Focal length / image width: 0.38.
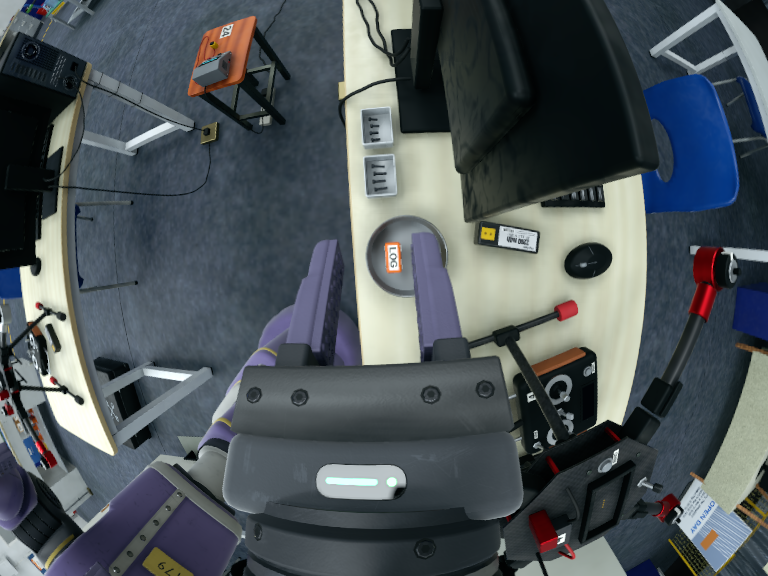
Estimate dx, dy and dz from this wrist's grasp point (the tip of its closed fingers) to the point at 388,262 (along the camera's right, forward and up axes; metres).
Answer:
(0.009, 0.248, 0.016)

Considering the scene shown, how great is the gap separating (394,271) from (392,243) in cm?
3.6

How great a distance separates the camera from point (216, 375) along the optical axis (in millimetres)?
1317

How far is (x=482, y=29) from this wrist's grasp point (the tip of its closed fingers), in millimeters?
172

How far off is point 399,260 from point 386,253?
0.75 inches

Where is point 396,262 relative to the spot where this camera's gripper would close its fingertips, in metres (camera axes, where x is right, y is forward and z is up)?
(0.019, 0.247, 0.016)

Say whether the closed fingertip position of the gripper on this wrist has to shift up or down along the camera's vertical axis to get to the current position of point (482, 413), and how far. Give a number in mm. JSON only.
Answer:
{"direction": "down", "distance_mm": 45}

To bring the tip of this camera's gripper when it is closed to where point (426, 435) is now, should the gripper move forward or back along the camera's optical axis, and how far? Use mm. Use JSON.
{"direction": "back", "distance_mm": 72}

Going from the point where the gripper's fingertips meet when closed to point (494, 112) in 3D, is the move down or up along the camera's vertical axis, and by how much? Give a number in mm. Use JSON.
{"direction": "up", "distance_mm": 97}

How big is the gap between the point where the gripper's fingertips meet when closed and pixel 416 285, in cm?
3.1

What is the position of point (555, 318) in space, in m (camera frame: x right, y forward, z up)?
(0.280, 0.421, -0.050)

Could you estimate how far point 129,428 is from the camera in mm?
694

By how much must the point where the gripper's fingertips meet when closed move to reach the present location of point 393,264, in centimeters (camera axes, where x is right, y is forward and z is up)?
(1.6, 24.8, 1.3)

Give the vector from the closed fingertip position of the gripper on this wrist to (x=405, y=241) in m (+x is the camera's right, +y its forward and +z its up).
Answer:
(0.035, 0.302, 0.052)

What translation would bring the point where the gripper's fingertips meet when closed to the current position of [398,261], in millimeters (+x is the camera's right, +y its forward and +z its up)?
(22, 247, 17)

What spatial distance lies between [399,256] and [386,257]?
0.055 feet

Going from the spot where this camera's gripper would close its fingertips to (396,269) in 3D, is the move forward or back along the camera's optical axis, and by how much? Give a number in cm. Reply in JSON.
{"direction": "forward", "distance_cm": 24.8}

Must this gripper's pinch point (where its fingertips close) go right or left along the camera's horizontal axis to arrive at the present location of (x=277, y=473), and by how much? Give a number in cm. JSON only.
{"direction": "left", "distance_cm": 2.0}

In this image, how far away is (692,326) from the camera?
0.179m

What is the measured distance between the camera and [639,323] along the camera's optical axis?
0.429 m
